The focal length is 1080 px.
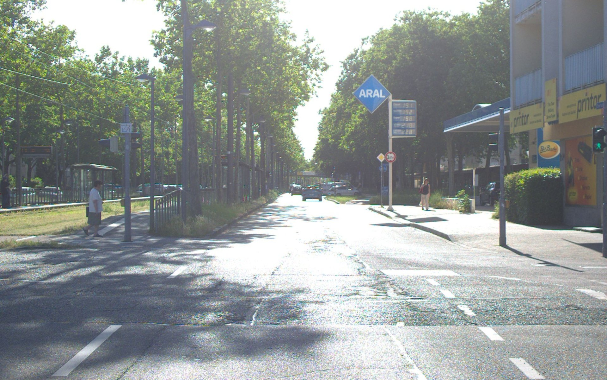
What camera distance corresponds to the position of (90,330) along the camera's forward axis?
10609 millimetres

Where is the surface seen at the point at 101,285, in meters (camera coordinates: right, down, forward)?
(-2.78, 1.37, 15.06)

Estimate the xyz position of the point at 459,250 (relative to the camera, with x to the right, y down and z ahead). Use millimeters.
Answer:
(3661, 1468, 25111)

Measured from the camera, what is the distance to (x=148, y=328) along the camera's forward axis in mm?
10765

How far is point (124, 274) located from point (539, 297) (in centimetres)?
649

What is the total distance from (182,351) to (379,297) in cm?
481

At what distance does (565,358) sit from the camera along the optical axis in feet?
30.2

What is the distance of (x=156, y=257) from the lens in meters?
21.3

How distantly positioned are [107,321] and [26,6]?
41361mm

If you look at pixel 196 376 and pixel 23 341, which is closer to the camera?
pixel 196 376

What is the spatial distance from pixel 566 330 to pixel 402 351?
2.27m

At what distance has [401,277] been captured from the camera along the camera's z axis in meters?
17.1

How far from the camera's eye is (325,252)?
2328cm

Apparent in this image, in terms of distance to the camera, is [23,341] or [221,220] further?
[221,220]

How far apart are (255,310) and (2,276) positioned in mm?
5639

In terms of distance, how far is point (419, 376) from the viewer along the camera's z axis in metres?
8.46

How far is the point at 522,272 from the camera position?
18.7 meters

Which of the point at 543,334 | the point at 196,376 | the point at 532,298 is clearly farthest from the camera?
the point at 532,298

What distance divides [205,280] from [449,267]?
5.40 meters

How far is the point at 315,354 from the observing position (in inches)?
368

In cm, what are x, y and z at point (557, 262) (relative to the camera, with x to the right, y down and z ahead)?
(510, 150, 2160)

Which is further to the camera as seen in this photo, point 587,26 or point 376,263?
point 587,26

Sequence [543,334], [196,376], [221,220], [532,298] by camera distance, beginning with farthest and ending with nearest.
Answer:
[221,220] → [532,298] → [543,334] → [196,376]
